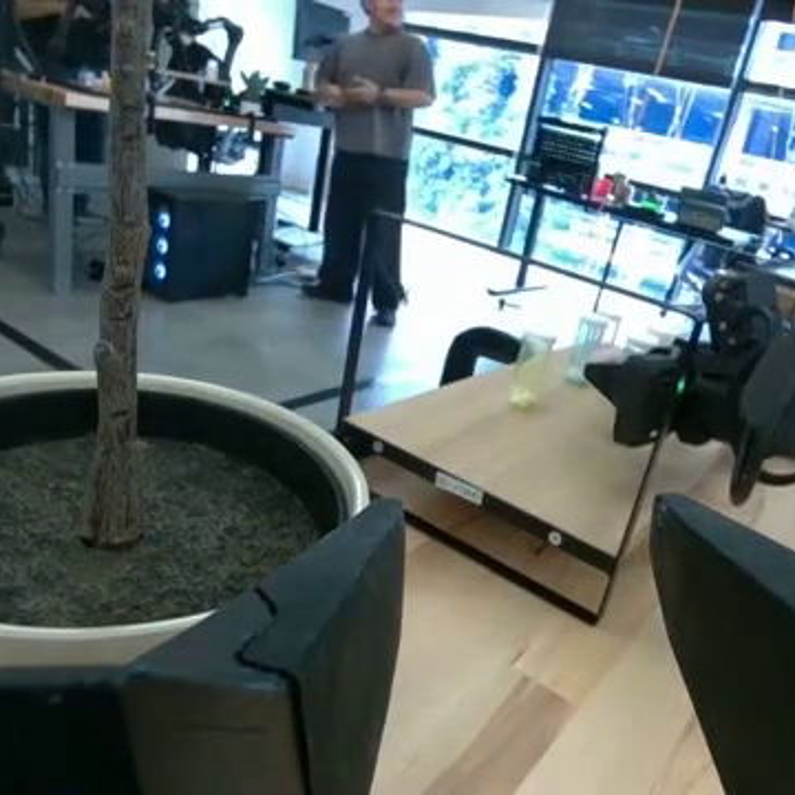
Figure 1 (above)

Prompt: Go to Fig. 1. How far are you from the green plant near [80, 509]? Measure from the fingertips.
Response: It measures 0.14 metres.

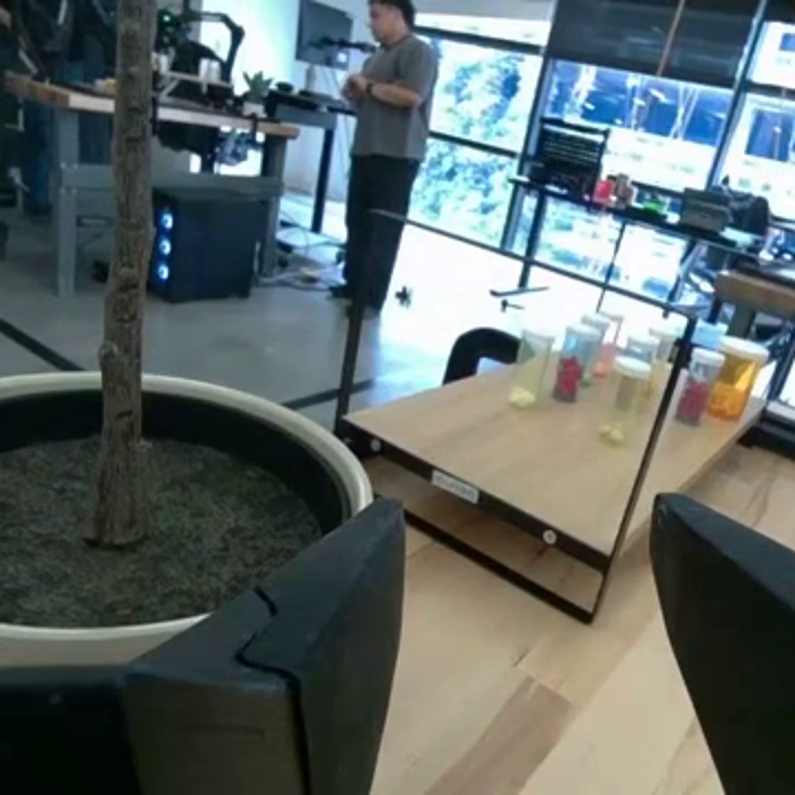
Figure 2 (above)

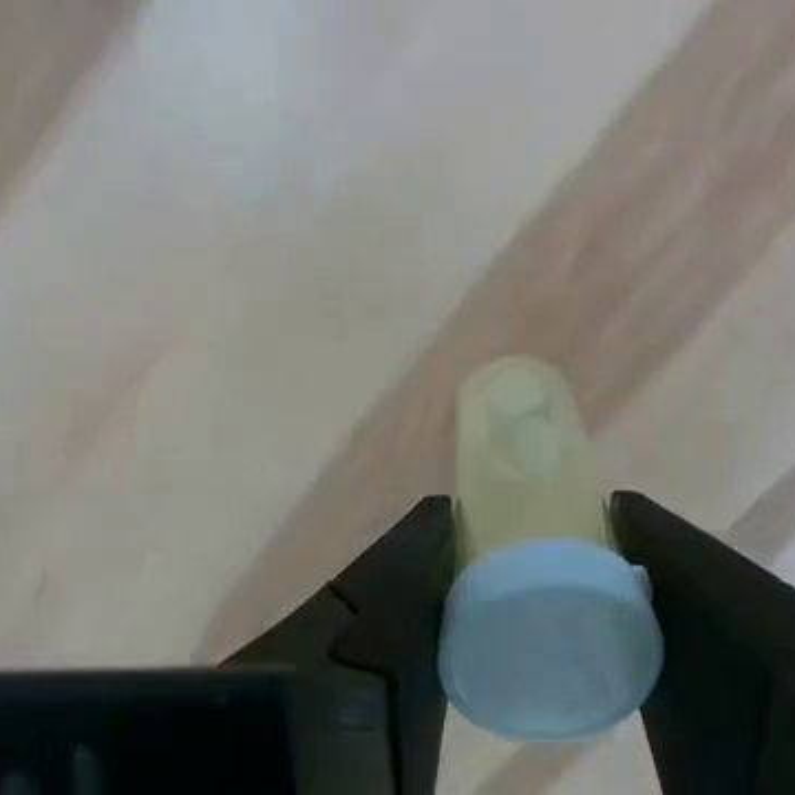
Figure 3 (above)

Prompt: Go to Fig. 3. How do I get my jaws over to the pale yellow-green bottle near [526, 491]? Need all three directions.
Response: Roughly 0.00 metres to the left, 0.01 metres up and 0.01 metres back.

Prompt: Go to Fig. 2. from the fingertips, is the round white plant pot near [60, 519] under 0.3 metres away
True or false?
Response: True.

